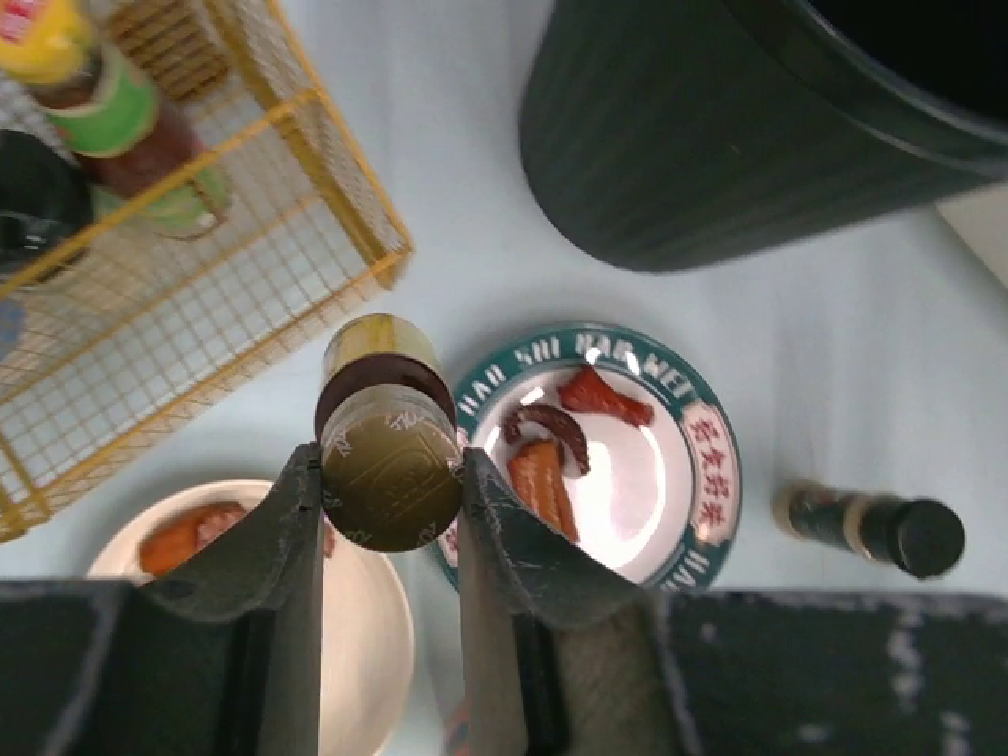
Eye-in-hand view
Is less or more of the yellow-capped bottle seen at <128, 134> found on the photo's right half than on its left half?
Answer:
Less
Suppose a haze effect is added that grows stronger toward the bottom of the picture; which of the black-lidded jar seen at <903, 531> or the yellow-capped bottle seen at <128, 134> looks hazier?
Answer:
The black-lidded jar
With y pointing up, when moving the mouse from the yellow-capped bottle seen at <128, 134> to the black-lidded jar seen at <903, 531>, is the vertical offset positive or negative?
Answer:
Negative
